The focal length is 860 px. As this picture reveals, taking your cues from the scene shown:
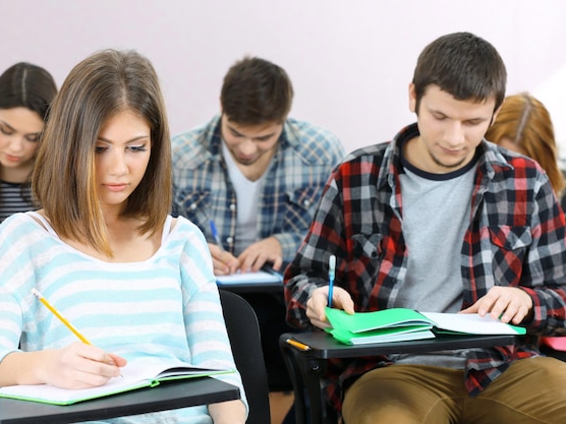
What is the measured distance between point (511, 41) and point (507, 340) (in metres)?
3.26

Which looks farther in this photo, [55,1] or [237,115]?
[55,1]

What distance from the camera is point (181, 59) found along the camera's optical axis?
412 centimetres

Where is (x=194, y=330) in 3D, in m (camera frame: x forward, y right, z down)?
(1.65, -0.17, 0.23)

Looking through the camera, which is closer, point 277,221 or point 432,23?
point 277,221

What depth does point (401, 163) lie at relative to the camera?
2.21 meters

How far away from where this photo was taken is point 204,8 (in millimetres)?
4112

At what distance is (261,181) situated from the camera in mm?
3211

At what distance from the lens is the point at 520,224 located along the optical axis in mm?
2107

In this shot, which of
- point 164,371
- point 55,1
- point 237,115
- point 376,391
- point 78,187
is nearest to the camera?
point 164,371

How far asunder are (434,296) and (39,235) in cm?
98

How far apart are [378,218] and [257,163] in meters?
1.17

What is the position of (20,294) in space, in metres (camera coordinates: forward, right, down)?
(1.52, -0.46, 0.15)

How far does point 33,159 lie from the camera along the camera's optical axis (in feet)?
9.33

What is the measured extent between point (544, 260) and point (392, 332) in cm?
62

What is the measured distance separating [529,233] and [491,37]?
2.66m

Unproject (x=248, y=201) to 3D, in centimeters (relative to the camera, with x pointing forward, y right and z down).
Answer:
(321, -13, -4)

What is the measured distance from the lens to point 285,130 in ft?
10.8

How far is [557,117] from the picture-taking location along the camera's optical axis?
5.02 meters

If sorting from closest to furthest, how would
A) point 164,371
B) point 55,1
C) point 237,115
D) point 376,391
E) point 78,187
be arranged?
point 164,371 < point 78,187 < point 376,391 < point 237,115 < point 55,1

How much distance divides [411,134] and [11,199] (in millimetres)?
1362

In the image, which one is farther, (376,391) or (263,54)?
(263,54)

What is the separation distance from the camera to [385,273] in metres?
2.08
